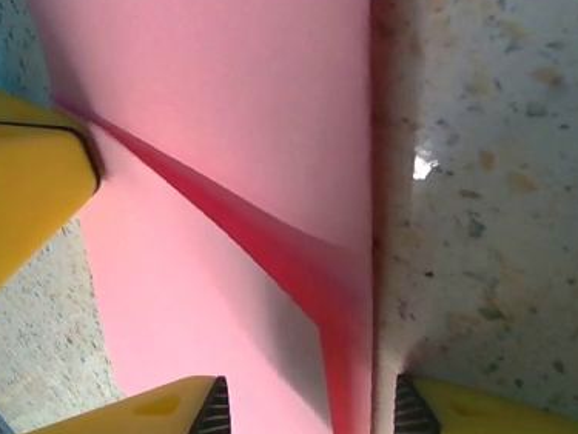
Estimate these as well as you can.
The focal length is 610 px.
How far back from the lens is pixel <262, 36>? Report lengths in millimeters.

Approx. 82 mm

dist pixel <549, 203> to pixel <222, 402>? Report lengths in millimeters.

Approx. 55 mm

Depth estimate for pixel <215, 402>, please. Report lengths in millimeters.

Approx. 85 mm

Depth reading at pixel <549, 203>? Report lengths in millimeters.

Approx. 65 mm

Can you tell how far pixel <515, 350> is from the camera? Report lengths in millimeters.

Approx. 76 mm

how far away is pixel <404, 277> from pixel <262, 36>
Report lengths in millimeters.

Approx. 39 mm

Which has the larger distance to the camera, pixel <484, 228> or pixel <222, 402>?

Pixel <222, 402>

